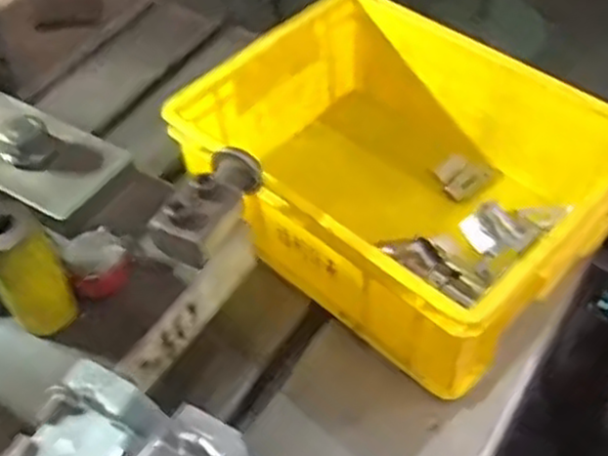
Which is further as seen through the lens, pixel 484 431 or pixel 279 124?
pixel 279 124

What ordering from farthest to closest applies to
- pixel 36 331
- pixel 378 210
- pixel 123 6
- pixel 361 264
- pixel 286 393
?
pixel 123 6, pixel 378 210, pixel 286 393, pixel 361 264, pixel 36 331

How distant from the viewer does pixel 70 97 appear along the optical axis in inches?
36.89

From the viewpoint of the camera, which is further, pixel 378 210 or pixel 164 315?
pixel 378 210

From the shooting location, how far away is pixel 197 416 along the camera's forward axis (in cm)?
42.0

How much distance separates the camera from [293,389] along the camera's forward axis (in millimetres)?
624

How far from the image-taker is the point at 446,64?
0.715m

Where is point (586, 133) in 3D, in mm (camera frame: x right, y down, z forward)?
(244, -82, 655)

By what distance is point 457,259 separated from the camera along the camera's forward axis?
678 millimetres

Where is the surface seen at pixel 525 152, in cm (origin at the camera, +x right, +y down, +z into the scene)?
(21.0, -7.2, 71.8)

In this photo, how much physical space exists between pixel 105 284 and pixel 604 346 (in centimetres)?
121.7

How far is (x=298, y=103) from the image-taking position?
77.6 cm

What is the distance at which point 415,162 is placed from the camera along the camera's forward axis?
32.86 inches

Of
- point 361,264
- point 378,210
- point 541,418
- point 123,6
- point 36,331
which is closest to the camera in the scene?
point 36,331

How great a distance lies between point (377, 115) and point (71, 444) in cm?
52.8

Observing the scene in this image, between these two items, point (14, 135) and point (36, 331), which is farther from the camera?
point (14, 135)

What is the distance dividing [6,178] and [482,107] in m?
0.428

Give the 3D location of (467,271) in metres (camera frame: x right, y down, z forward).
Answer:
(0.145, 0.039, 0.673)

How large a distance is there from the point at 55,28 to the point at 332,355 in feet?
1.922

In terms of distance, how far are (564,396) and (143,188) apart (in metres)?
1.201

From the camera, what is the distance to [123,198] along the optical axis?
0.588m

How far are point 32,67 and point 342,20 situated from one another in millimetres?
403

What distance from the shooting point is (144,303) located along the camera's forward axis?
53.8cm
